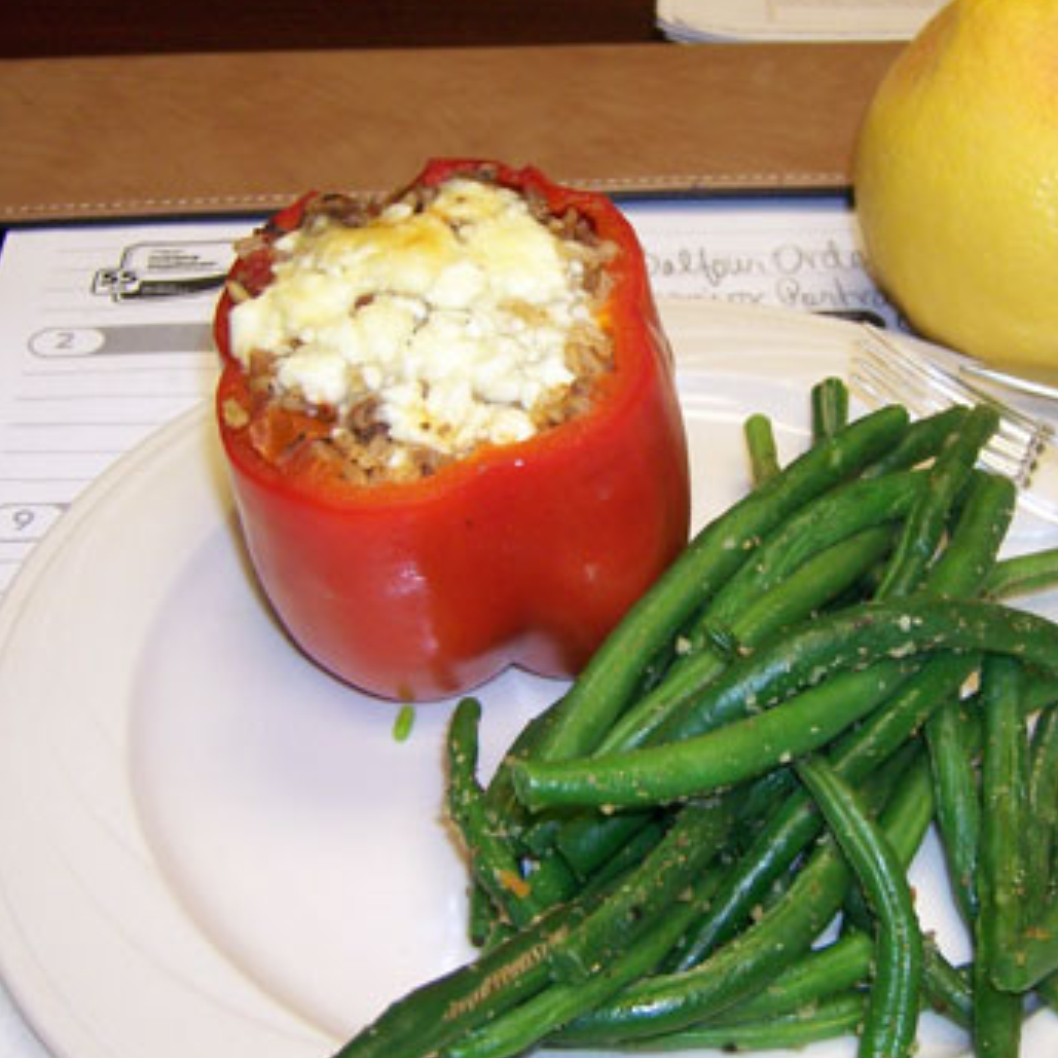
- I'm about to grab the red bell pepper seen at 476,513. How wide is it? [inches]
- My estimate is 3.3 in.
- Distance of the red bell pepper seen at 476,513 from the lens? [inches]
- Somewhere near 16.9 in.
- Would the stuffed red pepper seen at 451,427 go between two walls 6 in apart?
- yes
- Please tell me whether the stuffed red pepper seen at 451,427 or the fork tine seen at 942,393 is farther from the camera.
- Probably the fork tine.
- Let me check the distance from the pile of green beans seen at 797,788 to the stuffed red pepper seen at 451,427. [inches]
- Estimated: 3.5 in.
